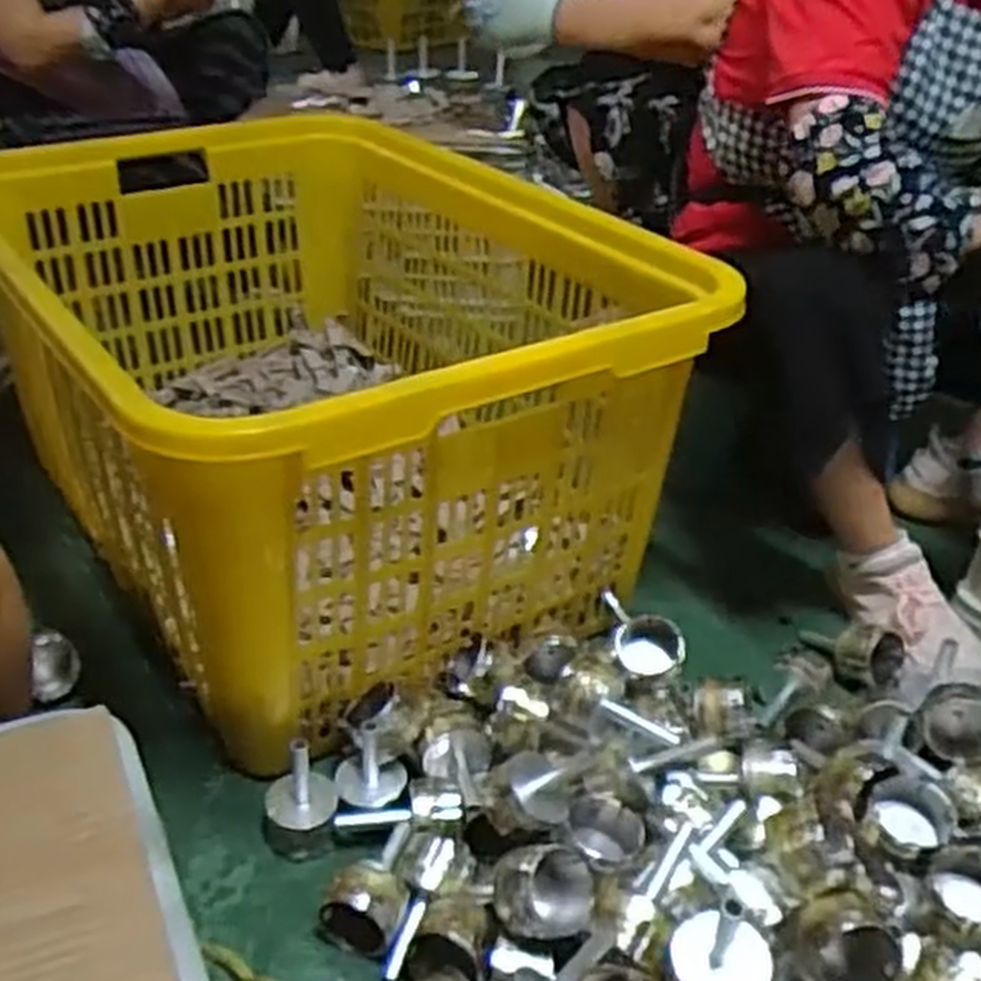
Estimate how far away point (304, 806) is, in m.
0.876
